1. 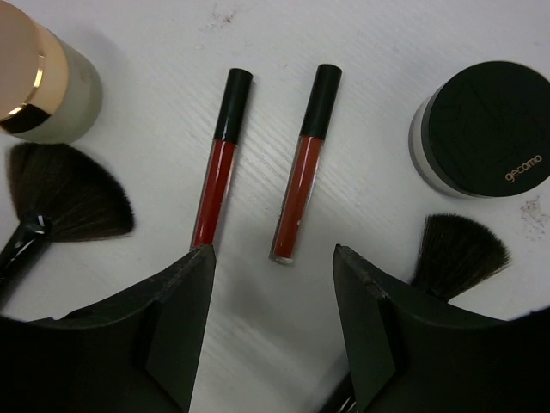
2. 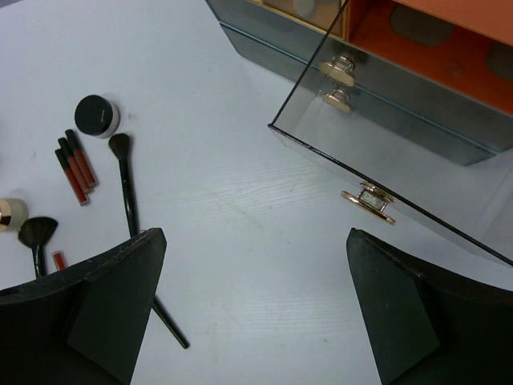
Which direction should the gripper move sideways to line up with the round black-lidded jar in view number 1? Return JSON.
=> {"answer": "right"}
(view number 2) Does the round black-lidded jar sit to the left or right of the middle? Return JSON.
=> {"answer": "left"}
